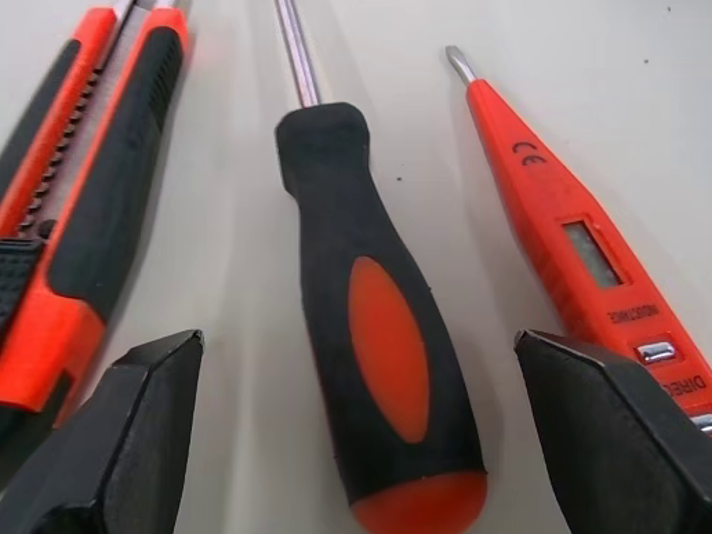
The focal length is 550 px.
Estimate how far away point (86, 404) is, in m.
0.069
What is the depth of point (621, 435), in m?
0.069
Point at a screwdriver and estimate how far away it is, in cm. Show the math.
Location: (610, 305)
Edge pixels: (546, 288), (623, 237)
Span in pixels = sqrt((623 - 546)^2 + (288 - 237)^2) = 92 px
Actual span: about 1.8 cm
Depth = focal length * actual span / span in pixels = 550 * 1.8 / 92 = 10.8 cm
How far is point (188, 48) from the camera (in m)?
0.161
